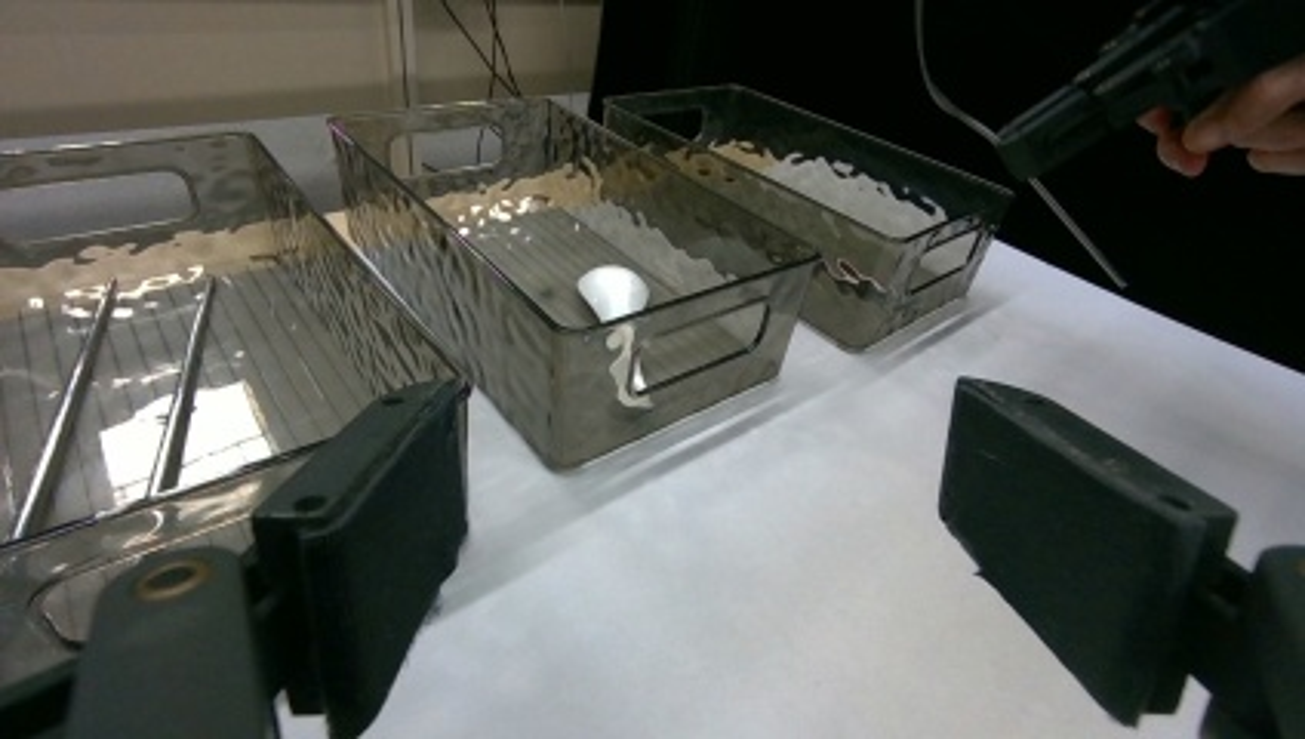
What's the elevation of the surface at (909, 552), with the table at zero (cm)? 0.0 centimetres
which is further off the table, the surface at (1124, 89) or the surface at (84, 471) the surface at (1124, 89)
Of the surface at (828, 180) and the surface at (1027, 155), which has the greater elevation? the surface at (1027, 155)
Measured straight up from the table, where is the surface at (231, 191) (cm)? 4.5 centimetres
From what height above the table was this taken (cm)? 21.8 centimetres
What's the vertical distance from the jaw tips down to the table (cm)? 14.6 centimetres
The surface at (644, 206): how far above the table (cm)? 4.4 centimetres
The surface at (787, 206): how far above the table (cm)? 6.6 centimetres
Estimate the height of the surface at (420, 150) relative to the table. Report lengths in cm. 4.9 centimetres
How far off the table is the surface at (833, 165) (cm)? 4.5 centimetres
